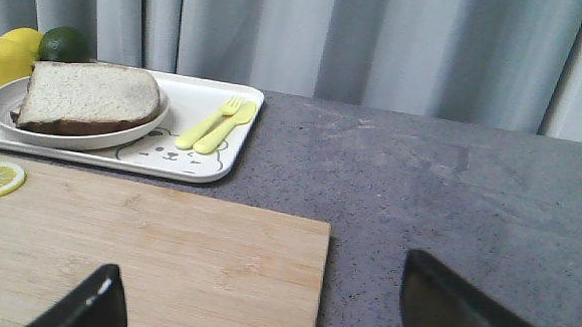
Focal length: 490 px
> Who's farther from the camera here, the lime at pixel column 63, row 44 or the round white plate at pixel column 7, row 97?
lime
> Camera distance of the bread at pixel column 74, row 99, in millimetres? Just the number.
527
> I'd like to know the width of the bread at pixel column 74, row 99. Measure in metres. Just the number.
0.135
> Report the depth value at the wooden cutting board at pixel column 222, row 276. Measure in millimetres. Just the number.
358
